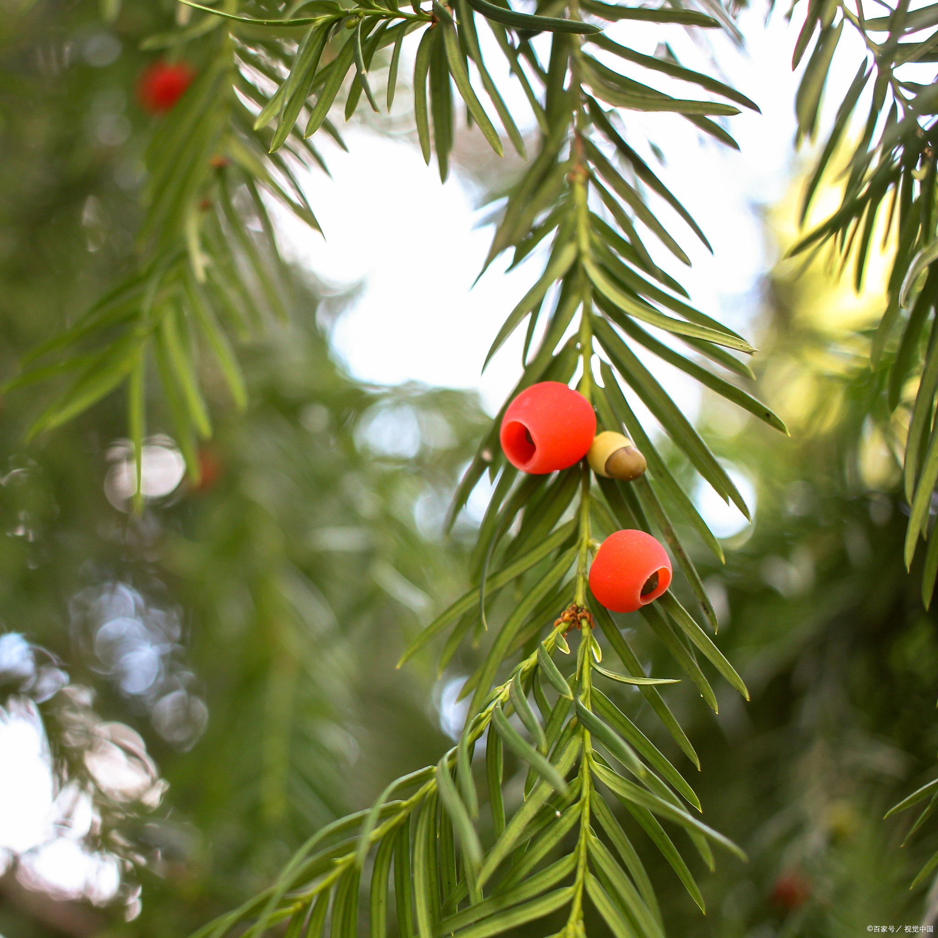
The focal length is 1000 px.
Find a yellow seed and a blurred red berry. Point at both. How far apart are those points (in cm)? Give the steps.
Yellow seed: at (615, 457), depth ≈ 9.9 cm
Blurred red berry: at (163, 85), depth ≈ 19.6 cm
Gap in the image plane ≈ 10.5 cm
Depth gap = 19.6 − 9.9 = 9.7 cm
Total distance = √(gap in the image plane² + depth gap²) = √(10.5² + 9.7²) = 14.3 cm
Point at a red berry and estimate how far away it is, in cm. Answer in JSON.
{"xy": [548, 428], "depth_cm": 9.9}
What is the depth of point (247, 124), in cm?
13.4
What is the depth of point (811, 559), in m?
0.180
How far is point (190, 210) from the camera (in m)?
0.132
